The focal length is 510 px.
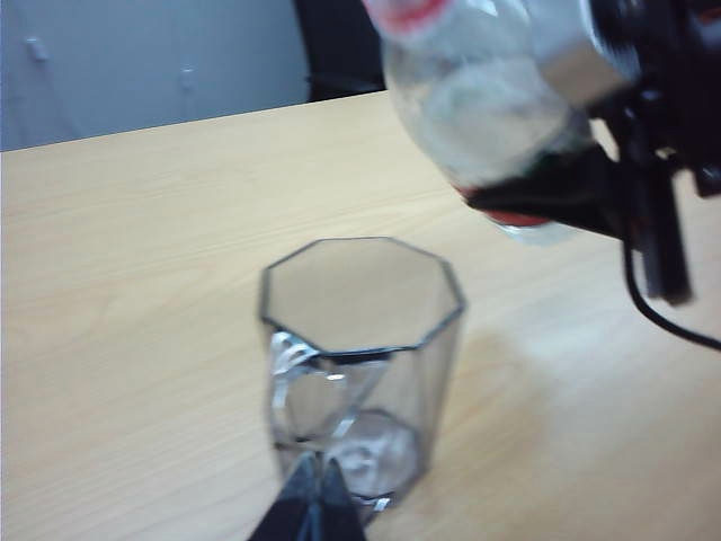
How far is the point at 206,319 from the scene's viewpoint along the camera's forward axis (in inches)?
13.57

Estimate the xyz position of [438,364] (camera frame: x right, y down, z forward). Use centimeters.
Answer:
(2.6, 3.4, 19.0)

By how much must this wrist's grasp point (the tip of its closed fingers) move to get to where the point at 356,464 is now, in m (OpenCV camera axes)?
(0.004, 0.038, 0.106)

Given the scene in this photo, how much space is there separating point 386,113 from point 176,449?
588 millimetres

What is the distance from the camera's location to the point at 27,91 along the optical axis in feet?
5.036

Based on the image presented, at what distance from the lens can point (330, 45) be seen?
1587mm

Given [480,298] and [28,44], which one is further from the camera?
[28,44]

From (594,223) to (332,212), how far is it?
0.278 meters

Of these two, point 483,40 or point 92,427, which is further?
point 92,427

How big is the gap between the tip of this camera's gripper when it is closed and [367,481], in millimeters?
124

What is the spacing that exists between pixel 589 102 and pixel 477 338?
0.594 feet

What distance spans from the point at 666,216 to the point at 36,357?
0.348 meters

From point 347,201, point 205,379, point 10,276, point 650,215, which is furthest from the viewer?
point 347,201

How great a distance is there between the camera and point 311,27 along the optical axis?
1521 millimetres

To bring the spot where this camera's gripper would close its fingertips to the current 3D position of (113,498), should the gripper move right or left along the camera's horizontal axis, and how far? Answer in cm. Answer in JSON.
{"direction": "left", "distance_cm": 10.9}

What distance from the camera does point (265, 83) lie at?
1900mm

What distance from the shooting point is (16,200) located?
494 mm

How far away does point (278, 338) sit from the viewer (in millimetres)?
179

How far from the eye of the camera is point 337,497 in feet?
0.274

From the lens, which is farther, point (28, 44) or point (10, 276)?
point (28, 44)

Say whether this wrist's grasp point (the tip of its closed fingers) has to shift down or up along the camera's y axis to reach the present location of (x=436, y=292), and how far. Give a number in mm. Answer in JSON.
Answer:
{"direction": "up", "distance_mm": 29}

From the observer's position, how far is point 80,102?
5.321ft

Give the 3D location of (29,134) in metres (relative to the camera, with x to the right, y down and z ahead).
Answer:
(-1.053, -0.425, 1.589)

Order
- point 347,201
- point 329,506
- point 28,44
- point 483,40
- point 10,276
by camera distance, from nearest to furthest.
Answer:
point 329,506 < point 483,40 < point 10,276 < point 347,201 < point 28,44

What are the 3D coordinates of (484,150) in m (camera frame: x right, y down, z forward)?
(0.048, -0.051, 0.215)

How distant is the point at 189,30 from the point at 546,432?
1.803m

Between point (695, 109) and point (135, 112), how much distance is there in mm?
1845
